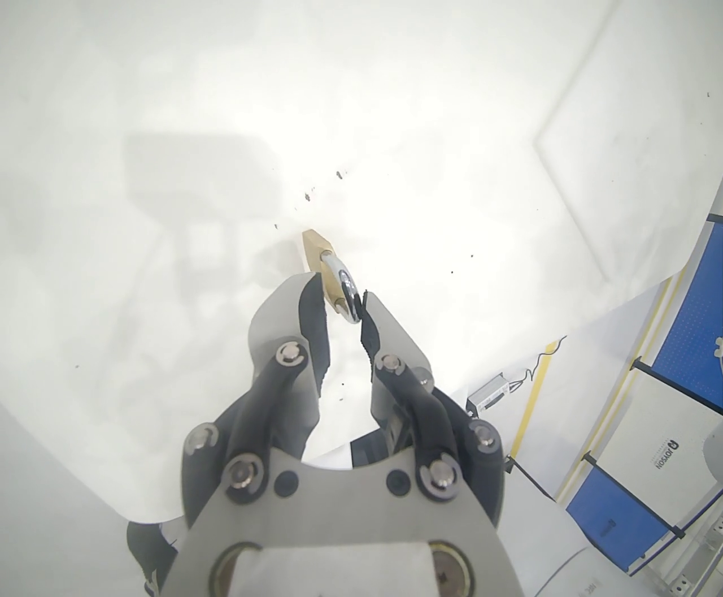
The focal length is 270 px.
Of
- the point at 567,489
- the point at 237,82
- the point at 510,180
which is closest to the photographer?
the point at 237,82

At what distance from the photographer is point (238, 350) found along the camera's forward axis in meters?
0.182

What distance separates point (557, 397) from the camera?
2.080 m

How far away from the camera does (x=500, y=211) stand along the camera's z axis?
22.2cm

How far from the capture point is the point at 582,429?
2.804 m

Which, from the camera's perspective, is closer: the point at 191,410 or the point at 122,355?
the point at 122,355

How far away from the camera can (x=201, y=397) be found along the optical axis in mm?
187

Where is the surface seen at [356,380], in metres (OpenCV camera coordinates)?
(0.004, 0.074, 0.241)

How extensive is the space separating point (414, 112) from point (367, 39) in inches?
1.80

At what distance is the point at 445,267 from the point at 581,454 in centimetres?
461.3

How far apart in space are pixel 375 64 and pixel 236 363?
20.0 centimetres

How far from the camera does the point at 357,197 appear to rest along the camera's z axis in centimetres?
16.9

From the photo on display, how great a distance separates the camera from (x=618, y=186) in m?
0.274

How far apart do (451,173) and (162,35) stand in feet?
0.573

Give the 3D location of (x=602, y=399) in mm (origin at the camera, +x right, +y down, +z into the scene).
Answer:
(2633, 1068, 2672)

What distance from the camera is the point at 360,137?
0.154 m
